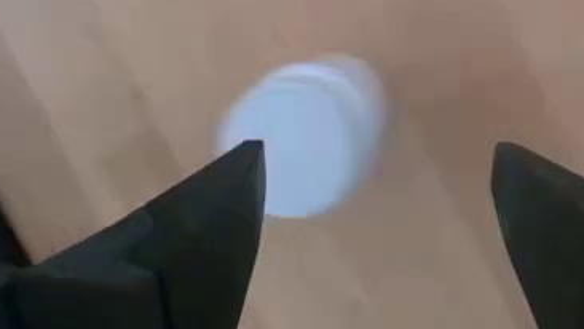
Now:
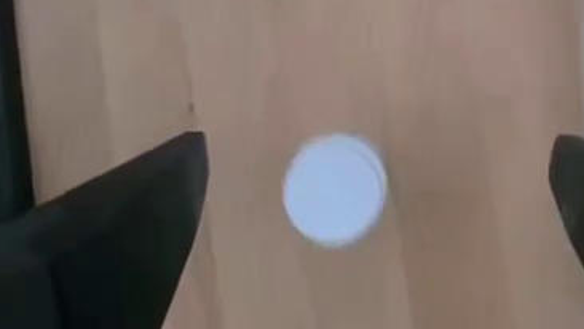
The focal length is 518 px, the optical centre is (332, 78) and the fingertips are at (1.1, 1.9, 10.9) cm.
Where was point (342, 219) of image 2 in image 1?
[314, 180]
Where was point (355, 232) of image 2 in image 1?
[335, 190]
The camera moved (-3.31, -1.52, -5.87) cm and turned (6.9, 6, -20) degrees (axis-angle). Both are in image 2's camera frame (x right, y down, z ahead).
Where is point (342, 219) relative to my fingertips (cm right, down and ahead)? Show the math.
Match in image 1: (314, 180)
Lens distortion: small
Corrected for the turn = (314, 180) rotated by (-6.9, -6, 20) degrees = (212, 225)
Parallax in x = 212 − 342 = -130 px
Pixels from centre = 212 − 332 = -120 px
Depth = (focal length × move right − pixels from centre × move ahead) ÷ parallax = (518 × (-3.31) − (-120) × (-5.87)) ÷ (-130) = (-1714.58 − 704.4) ÷ (-130) = -2418.98 ÷ (-130) = 18.6 cm
Right of the camera = (x − centre x) × depth ÷ focal length = (342 − 332) × 18.6 ÷ 518 = 0.4 cm
Down from the camera = (y − centre y) × depth ÷ focal length = (219 − 78) × 18.6 ÷ 518 = 5.1 cm
Offset = (right, down, depth) − fingertips = (0.4, 5.1, 18.6) − (1.1, 1.9, 10.9) = (-0.7, 3.2, 7.7) cm
Between the fingers? no
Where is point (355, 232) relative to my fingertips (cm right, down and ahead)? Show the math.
Match in image 1: (335, 190)
Lens distortion: small
Corrected for the turn = (335, 190) rotated by (-6.9, -6, 20) degrees = (229, 242)
Parallax in x = 229 − 355 = -126 px
Pixels from centre = 229 − 332 = -103 px
Depth = (focal length × move right − pixels from centre × move ahead) ÷ parallax = (518 × (-3.31) − (-103) × (-5.87)) ÷ (-126) = (-1714.58 − 604.61) ÷ (-126) = -2319.19 ÷ (-126) = 18.4 cm
Right of the camera = (x − centre x) × depth ÷ focal length = (355 − 332) × 18.4 ÷ 518 = 0.8 cm
Down from the camera = (y − centre y) × depth ÷ focal length = (232 − 78) × 18.4 ÷ 518 = 5.5 cm
Offset = (right, down, depth) − fingertips = (0.8, 5.5, 18.4) − (1.1, 1.9, 10.9) = (-0.3, 3.6, 7.5) cm
Between the fingers? no
